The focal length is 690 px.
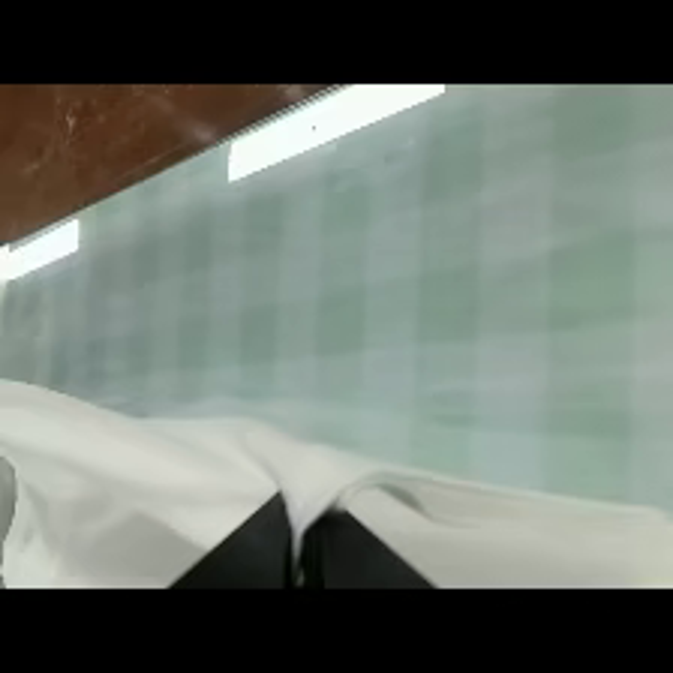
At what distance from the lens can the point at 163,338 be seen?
560 mm

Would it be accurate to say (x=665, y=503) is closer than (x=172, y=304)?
Yes

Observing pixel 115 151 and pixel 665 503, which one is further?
pixel 115 151

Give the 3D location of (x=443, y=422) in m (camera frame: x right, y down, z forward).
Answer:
(0.080, 0.026, 0.367)

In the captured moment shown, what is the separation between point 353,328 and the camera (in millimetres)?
417

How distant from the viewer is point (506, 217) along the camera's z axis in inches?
13.77

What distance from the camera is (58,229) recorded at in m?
0.72

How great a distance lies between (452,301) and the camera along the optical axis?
1.209 ft

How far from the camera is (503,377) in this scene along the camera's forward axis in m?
0.34

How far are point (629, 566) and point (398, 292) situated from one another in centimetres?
18.4

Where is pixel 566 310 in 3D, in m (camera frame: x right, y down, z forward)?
(0.128, -0.030, 0.323)

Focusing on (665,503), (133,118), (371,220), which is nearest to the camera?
(665,503)

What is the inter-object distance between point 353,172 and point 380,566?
1.082ft

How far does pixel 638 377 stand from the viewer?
29.7 centimetres

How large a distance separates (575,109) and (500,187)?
0.05 m

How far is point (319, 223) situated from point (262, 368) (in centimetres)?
10.4

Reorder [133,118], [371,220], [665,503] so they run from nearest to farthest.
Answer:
[665,503] → [371,220] → [133,118]

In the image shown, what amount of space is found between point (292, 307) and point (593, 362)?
0.662 feet

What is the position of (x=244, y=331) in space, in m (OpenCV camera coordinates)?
(-0.034, -0.030, 0.489)

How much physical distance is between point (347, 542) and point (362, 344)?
265mm

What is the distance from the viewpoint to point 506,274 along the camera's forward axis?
1.140 feet

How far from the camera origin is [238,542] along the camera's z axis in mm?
152
